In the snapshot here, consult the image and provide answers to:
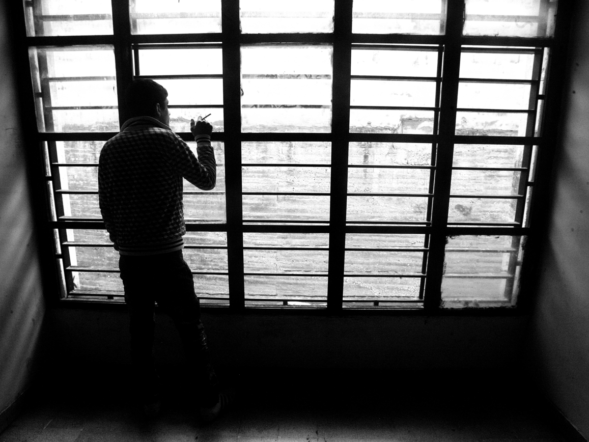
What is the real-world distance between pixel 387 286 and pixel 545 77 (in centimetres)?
151

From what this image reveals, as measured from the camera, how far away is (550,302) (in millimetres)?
2121

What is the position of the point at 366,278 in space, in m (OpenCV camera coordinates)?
(0.46, 0.37, 2.29)

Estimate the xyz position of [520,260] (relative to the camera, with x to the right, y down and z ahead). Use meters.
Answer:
(1.42, 0.25, 2.27)

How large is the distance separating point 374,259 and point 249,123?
113cm

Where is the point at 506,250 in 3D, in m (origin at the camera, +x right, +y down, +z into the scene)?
(1.33, 0.18, 2.25)

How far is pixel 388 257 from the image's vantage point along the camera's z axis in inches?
88.7

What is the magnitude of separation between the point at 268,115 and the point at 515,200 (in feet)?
5.20

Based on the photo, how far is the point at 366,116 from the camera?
6.83ft

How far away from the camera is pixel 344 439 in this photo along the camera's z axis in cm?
187

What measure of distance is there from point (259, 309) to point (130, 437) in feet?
3.12

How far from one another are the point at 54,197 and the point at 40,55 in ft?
2.73

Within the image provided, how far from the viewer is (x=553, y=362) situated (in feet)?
6.79

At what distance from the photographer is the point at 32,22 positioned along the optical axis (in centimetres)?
205

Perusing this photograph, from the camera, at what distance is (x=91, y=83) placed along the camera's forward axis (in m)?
2.09

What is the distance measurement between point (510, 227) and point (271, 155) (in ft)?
5.00

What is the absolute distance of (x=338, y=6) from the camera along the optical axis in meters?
1.95

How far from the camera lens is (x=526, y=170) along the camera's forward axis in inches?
83.9
